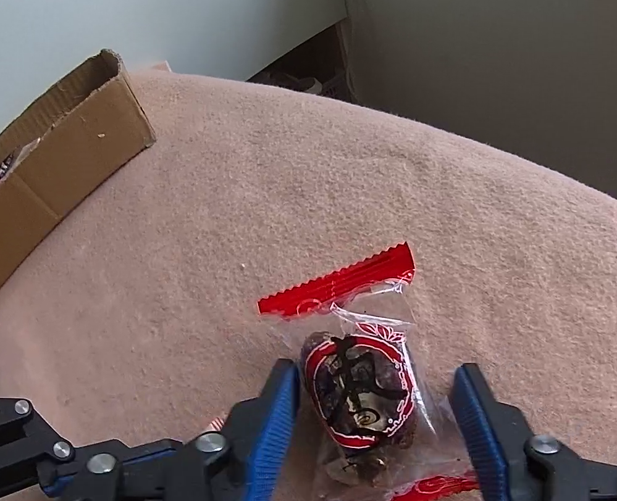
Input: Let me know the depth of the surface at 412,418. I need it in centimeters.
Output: Estimated at 9.6 cm.
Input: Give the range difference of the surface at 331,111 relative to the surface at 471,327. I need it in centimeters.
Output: Looks like 9.8 cm.
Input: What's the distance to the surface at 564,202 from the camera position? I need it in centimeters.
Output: Its depth is about 14.2 cm.
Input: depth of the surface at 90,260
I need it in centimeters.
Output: Roughly 21.0 cm from the viewpoint.
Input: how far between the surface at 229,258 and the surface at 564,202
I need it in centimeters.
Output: About 15.6 cm, straight-line.
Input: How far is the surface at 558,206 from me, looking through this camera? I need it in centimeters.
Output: Roughly 14.1 cm from the viewpoint.
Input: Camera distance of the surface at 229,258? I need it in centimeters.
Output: 17.5 cm or so.
